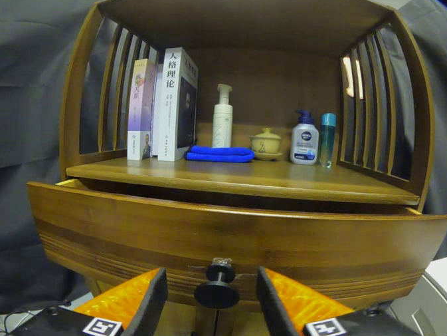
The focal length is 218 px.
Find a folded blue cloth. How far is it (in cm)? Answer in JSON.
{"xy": [220, 153], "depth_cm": 42.5}
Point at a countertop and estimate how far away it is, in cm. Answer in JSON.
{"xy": [245, 181], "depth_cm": 26.0}
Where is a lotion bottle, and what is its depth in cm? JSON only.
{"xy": [304, 137], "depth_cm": 44.6}
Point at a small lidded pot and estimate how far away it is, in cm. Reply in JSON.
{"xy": [266, 144], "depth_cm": 46.6}
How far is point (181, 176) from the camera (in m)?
0.271
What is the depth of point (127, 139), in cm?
43.9
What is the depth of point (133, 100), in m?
0.376
